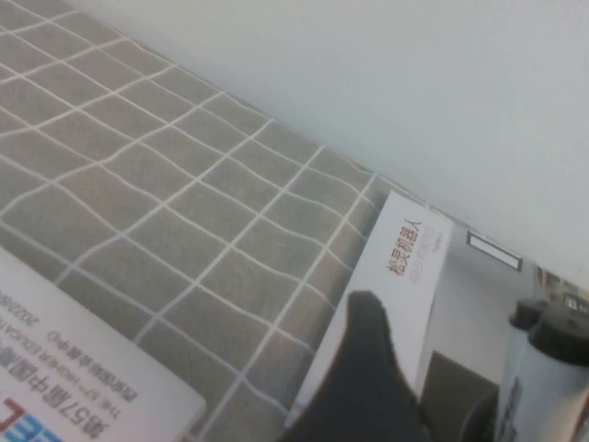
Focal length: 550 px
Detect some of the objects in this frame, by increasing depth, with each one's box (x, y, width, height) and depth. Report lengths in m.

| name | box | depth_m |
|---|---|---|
| clear bottle with black cap | [496, 304, 93, 138] | 0.126 |
| white printed box | [0, 248, 205, 194] | 0.191 |
| white printed box | [285, 192, 259, 248] | 0.362 |

